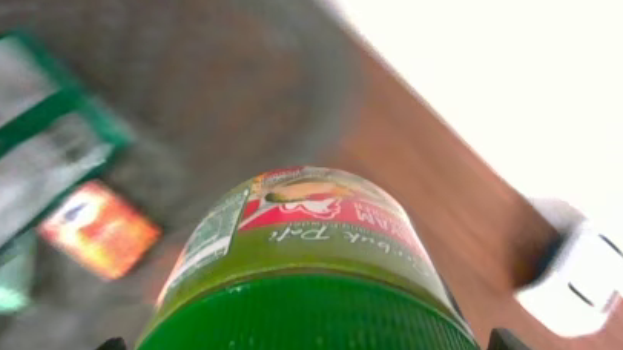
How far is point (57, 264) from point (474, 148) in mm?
546

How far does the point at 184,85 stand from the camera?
1.824ft

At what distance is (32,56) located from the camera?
456 millimetres

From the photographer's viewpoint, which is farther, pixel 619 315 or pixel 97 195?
pixel 619 315

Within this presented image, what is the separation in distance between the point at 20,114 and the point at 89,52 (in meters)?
0.124

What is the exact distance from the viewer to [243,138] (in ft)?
1.853

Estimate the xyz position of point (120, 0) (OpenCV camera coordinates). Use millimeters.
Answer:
(-210, -191, 552)

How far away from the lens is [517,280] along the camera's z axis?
670 millimetres

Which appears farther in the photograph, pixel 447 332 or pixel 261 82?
pixel 261 82

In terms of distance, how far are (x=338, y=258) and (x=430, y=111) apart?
0.646 meters

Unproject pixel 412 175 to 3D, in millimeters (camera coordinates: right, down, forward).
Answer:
(131, 1, 651)

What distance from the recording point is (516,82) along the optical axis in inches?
23.51

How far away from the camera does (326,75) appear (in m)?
0.642

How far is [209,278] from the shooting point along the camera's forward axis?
3.34 inches

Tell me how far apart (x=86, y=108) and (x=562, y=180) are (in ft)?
1.911

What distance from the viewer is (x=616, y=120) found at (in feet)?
1.836

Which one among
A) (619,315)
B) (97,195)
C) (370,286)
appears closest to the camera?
(370,286)

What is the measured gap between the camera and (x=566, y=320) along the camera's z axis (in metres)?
0.631

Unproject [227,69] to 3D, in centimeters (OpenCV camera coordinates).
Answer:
(-9.7, -12.2, 58.5)

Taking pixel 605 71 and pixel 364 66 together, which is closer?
pixel 605 71

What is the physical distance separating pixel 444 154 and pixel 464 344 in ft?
2.063

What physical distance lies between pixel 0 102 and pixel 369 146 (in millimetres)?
399

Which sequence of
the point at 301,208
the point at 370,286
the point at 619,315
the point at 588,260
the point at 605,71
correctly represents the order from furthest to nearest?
1. the point at 619,315
2. the point at 588,260
3. the point at 605,71
4. the point at 301,208
5. the point at 370,286
